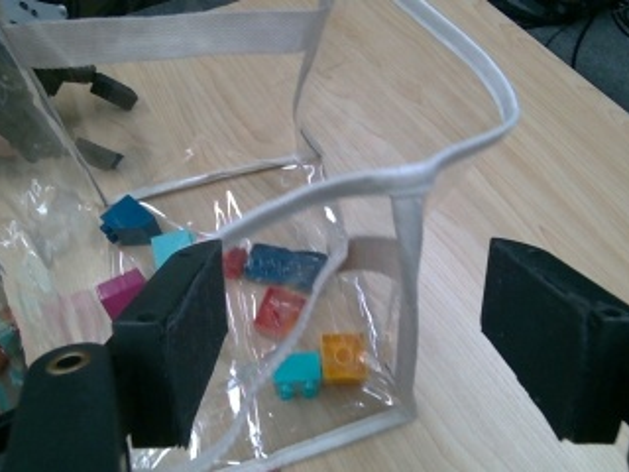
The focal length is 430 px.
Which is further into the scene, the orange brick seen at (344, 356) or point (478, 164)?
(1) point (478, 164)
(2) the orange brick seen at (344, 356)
1
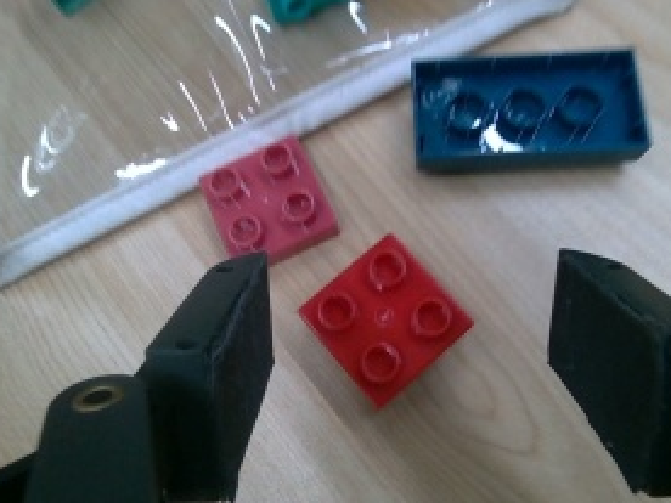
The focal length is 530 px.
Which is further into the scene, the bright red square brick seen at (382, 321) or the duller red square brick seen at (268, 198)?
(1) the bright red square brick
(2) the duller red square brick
2
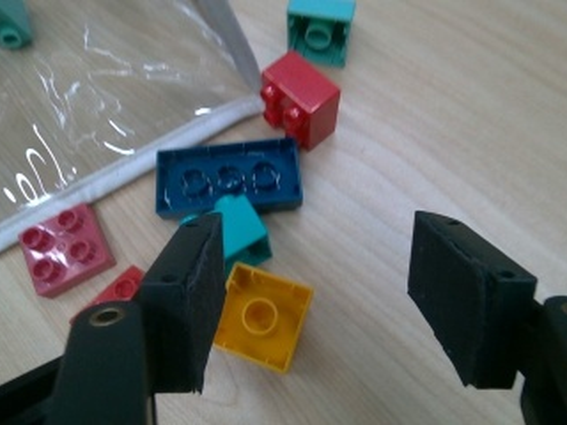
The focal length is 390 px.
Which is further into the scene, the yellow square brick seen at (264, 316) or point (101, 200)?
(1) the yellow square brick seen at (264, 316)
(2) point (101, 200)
2
